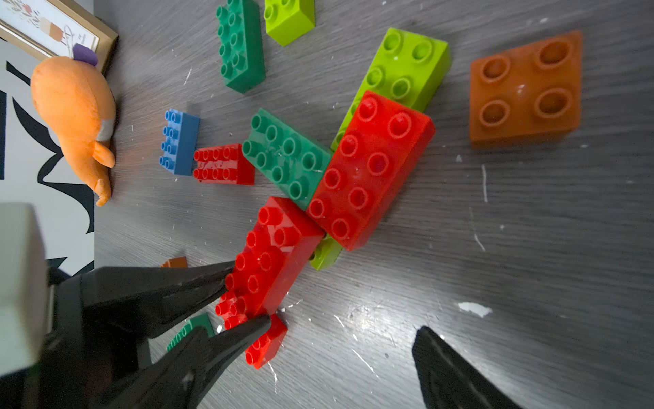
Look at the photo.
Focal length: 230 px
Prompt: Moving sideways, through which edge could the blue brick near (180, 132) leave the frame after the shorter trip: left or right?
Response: Left

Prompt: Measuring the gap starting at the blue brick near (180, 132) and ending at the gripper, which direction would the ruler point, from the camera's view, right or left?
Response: Right

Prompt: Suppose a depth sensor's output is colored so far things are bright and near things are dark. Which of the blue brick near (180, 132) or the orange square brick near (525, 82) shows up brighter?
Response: The blue brick

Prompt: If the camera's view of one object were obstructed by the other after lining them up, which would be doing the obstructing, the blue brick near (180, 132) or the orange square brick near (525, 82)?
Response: The orange square brick

